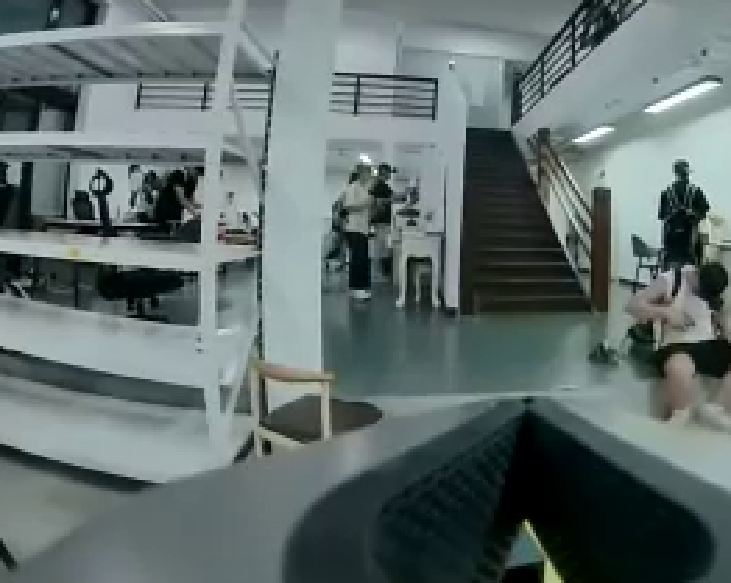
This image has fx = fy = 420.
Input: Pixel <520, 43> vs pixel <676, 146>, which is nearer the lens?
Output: Pixel <676, 146>
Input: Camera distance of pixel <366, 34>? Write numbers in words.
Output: Five hundred eighty-two centimetres
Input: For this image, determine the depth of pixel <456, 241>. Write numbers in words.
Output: Three hundred sixty-eight centimetres
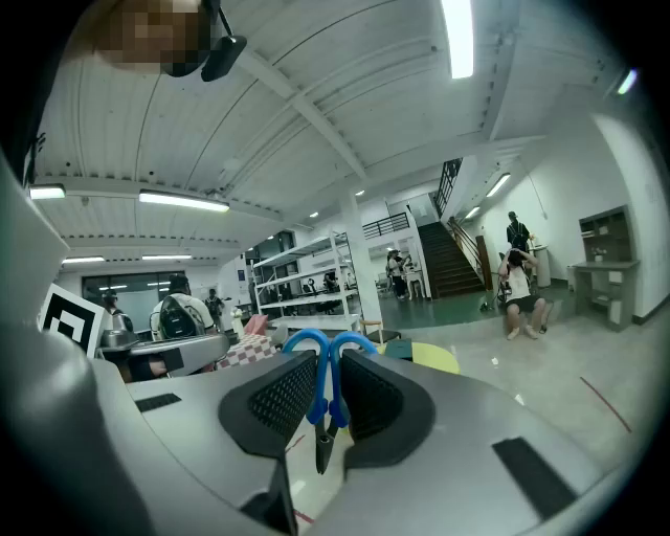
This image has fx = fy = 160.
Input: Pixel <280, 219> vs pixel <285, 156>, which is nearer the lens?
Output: Pixel <285, 156>
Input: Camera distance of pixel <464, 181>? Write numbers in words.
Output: Two hundred fifty-seven centimetres
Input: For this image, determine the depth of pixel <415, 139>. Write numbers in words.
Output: One hundred sixty centimetres
